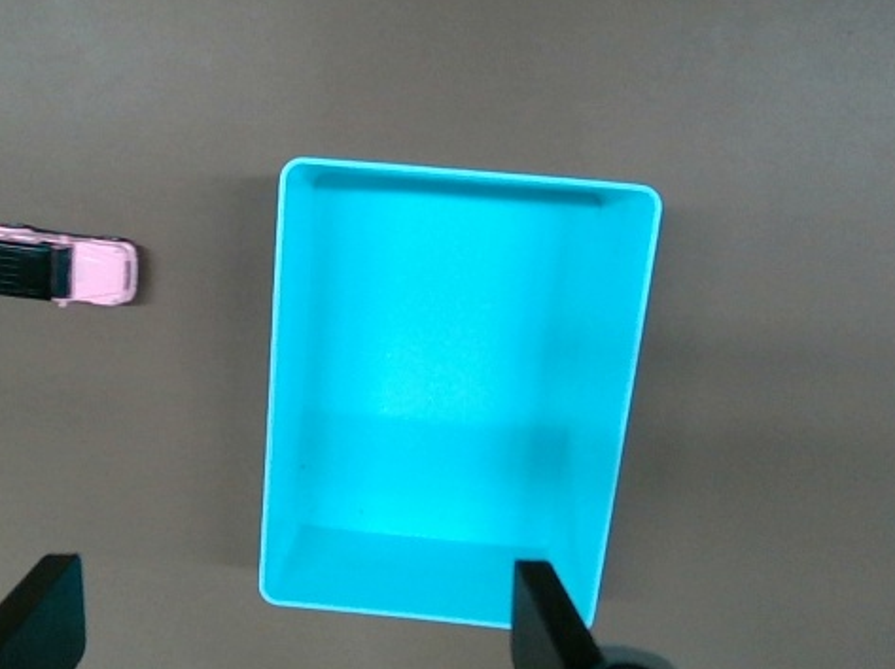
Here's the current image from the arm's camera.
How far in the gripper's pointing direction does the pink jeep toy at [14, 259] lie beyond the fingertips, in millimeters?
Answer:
355 millimeters
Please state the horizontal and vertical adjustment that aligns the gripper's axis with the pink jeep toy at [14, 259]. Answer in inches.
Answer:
9 inches left, 2 inches up
